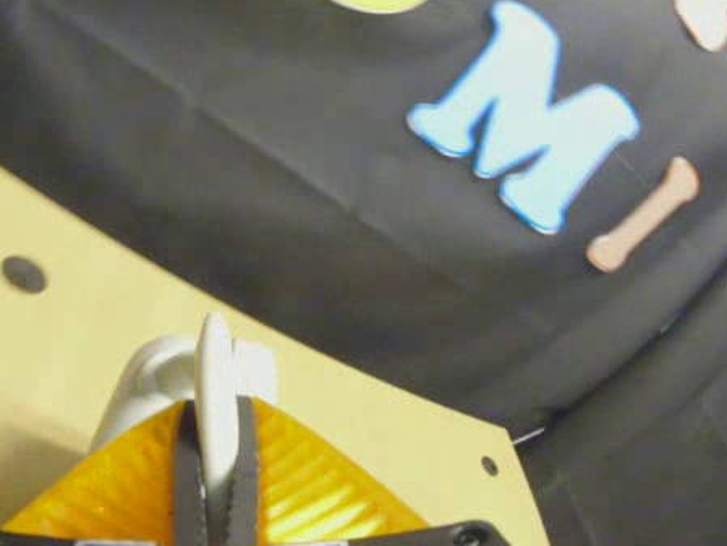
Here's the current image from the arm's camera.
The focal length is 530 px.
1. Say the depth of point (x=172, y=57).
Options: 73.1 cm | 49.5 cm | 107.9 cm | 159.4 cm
73.1 cm
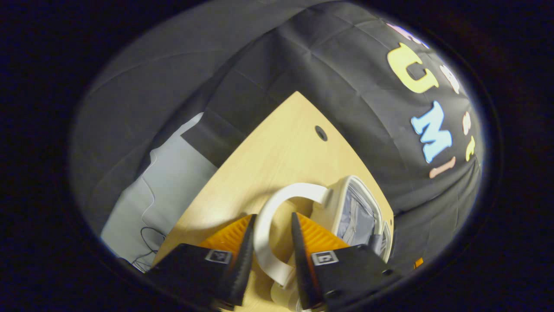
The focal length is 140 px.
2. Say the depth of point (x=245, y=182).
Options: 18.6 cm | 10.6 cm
18.6 cm
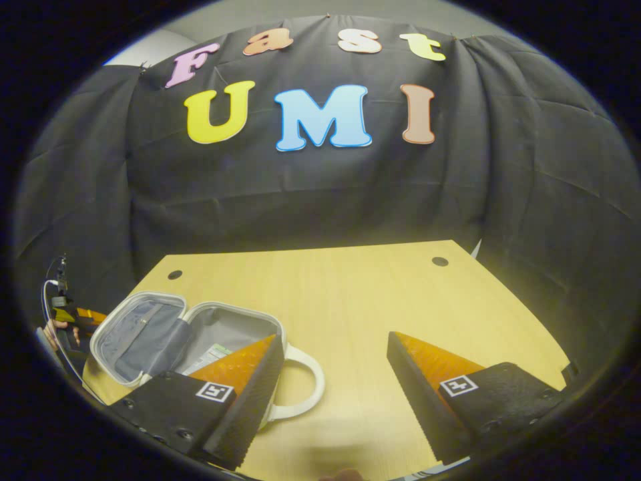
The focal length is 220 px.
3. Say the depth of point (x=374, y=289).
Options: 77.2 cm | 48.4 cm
48.4 cm
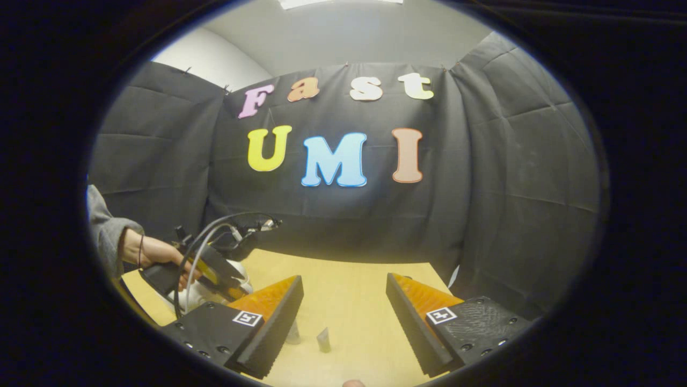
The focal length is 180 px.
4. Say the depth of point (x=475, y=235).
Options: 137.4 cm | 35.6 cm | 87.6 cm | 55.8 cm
55.8 cm
